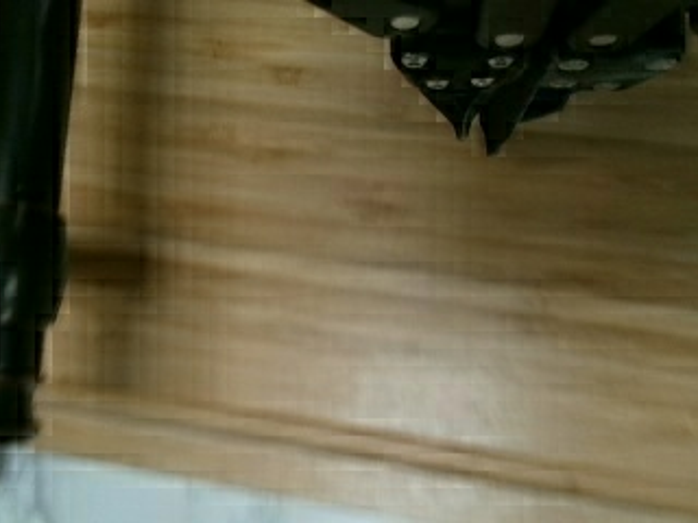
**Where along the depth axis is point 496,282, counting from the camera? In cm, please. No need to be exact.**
22 cm

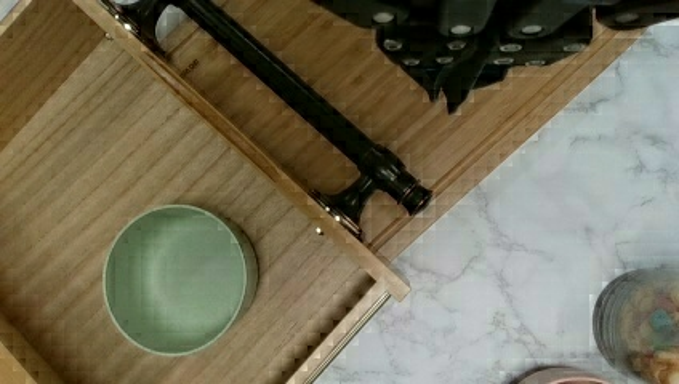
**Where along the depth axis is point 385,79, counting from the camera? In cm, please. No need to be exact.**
45 cm

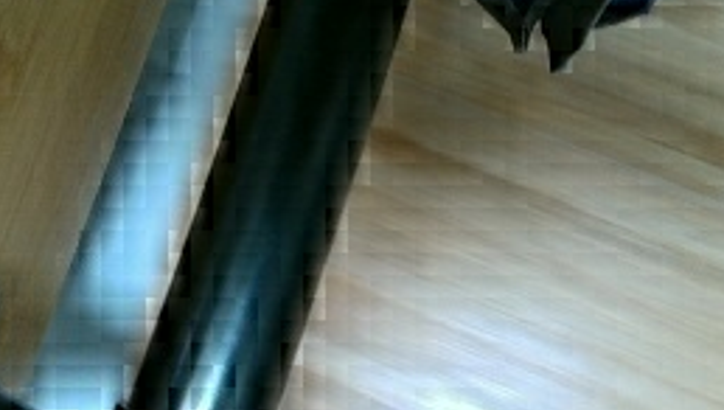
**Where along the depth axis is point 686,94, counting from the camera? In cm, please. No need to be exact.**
21 cm

